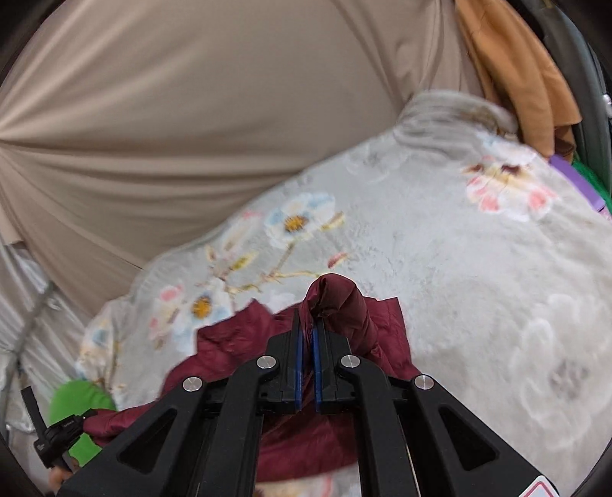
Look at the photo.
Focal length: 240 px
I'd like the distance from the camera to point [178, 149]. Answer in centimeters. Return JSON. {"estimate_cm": 44.7}
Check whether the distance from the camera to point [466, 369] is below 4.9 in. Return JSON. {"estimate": false}
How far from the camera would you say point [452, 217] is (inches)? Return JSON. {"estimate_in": 13.8}
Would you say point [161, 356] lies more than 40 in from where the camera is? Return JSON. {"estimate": false}
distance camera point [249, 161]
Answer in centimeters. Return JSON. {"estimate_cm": 54.4}
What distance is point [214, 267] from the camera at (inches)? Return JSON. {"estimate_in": 23.8}
